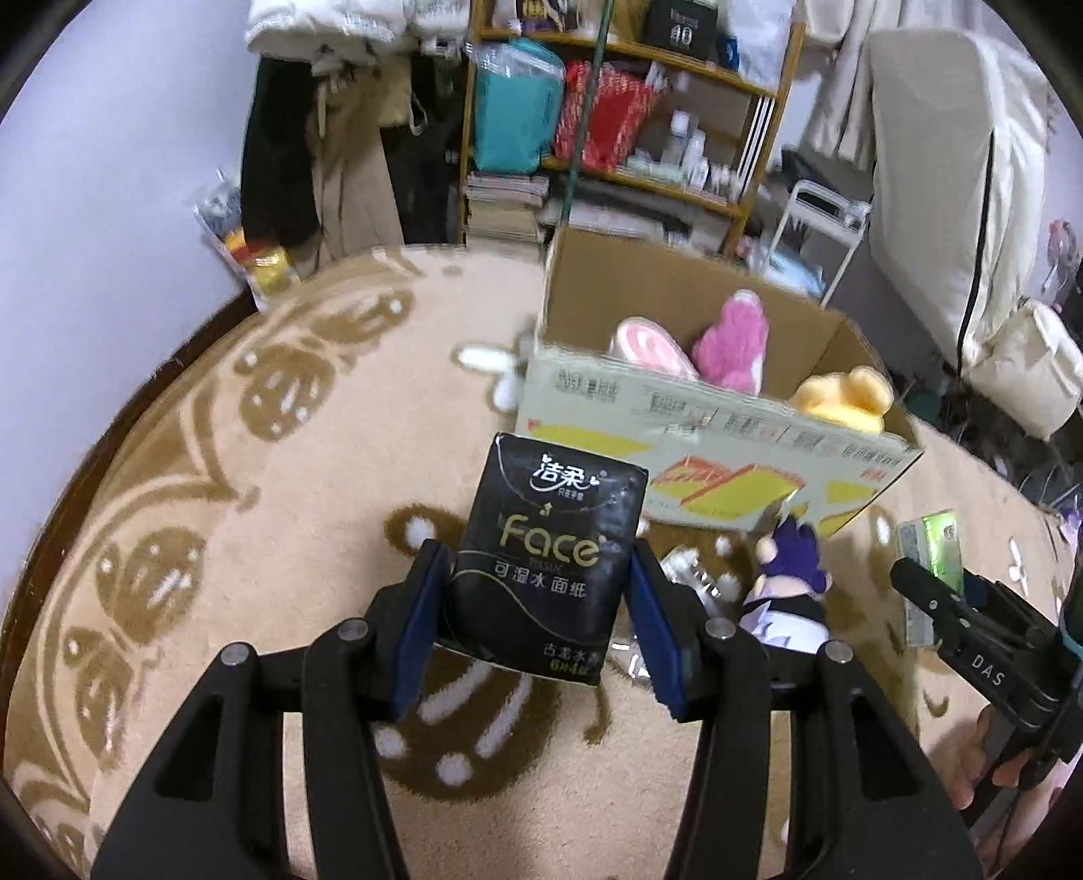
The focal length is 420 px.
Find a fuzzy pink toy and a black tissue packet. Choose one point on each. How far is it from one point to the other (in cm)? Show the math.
Fuzzy pink toy: at (727, 355), depth ≈ 24.1 cm
Black tissue packet: at (539, 575), depth ≈ 10.2 cm
Offset across the image ≈ 15.0 cm
Depth offset = 24.1 - 10.2 = 13.9 cm
Total distance = √(offset across the image² + depth offset²) = √(15.0² + 13.9²) = 20.5 cm
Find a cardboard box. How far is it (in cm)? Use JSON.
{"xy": [719, 453], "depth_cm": 18.8}
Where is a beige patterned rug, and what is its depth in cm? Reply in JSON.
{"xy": [283, 484], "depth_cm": 23.2}
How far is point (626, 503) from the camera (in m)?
0.109
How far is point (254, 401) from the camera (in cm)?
27.7
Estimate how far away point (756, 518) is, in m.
0.231
